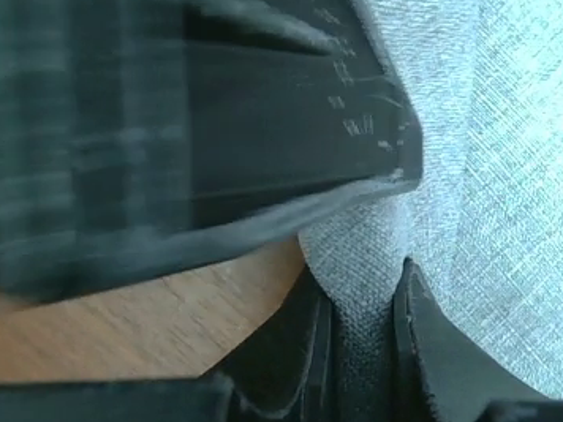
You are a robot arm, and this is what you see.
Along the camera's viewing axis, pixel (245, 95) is 0.079 m out.
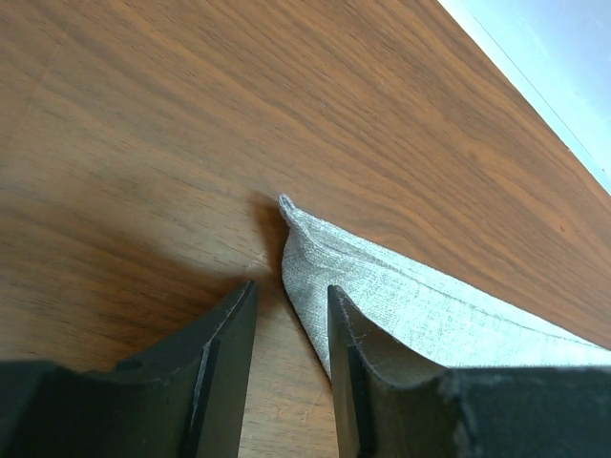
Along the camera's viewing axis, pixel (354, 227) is 0.180 m out.
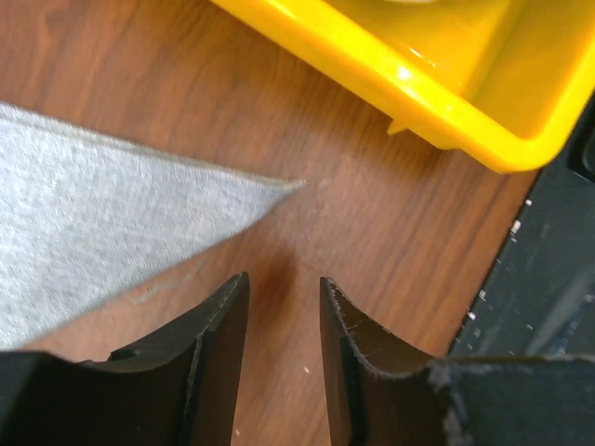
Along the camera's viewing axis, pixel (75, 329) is 0.174 m out.
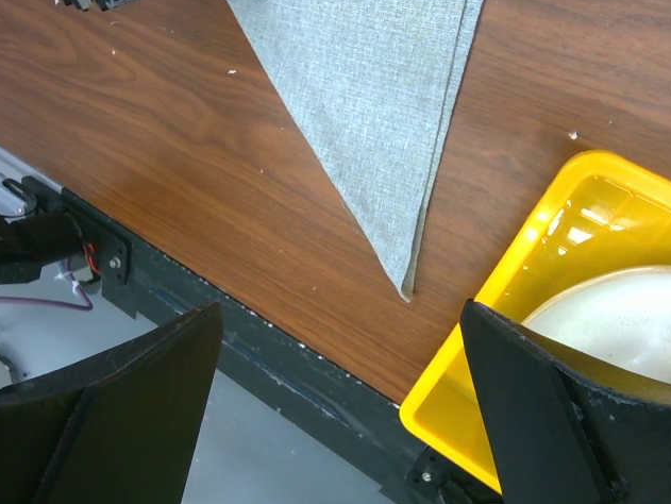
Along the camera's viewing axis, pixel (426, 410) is 0.342 m out.
